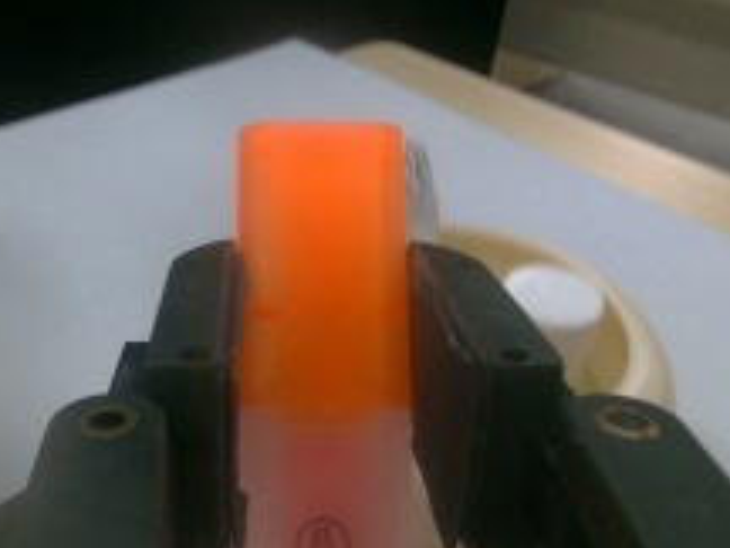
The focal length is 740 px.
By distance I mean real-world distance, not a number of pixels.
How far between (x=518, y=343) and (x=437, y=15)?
1.273 metres

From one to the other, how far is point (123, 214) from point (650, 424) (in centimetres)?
36.6

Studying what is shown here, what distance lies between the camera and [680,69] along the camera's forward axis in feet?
4.887

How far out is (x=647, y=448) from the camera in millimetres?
67

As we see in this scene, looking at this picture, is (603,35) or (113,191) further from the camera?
(603,35)

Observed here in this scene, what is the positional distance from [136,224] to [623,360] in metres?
0.279

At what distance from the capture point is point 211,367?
0.069 metres

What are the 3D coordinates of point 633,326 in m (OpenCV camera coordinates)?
(0.065, 0.013, 0.193)

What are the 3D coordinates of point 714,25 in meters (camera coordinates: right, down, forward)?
(0.620, -0.448, 1.413)

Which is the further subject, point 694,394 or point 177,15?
point 177,15

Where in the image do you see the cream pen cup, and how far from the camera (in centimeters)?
(606,346), 19.5 centimeters

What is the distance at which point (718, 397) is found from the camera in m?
0.311

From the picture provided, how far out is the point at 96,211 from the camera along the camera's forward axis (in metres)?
0.398

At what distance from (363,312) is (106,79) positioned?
90.8 centimetres

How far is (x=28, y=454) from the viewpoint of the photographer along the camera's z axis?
0.264m

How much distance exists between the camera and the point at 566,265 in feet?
0.696

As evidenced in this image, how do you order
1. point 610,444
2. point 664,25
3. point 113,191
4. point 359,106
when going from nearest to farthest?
1. point 610,444
2. point 113,191
3. point 359,106
4. point 664,25

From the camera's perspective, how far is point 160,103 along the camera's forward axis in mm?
512

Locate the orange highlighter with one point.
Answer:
(322, 363)
